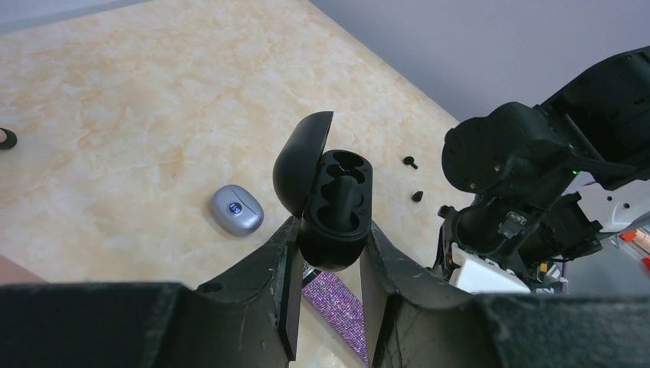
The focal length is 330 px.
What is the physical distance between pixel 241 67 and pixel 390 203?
1.075 feet

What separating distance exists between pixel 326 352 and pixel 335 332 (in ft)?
0.075

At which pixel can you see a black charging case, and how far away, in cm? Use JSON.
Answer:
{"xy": [338, 191], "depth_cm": 11.6}

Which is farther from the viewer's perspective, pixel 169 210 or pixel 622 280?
pixel 622 280

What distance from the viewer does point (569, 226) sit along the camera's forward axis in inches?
18.89

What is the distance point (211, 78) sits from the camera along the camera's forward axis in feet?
1.632

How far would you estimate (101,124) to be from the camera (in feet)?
1.255

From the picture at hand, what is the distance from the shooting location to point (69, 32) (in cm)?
43.2

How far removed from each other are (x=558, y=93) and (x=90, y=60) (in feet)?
1.727

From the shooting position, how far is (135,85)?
0.432 meters

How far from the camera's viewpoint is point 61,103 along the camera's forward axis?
376 mm

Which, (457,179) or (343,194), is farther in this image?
(457,179)

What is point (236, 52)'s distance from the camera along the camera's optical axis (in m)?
0.554

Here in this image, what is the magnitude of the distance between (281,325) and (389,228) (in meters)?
0.426

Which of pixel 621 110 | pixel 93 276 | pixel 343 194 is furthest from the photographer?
pixel 93 276

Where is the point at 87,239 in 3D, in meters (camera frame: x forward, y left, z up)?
(0.314, 0.233, -0.053)

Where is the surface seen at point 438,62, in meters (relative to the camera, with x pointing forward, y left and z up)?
(0.773, -0.252, 0.285)

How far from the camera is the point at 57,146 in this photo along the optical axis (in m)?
0.348
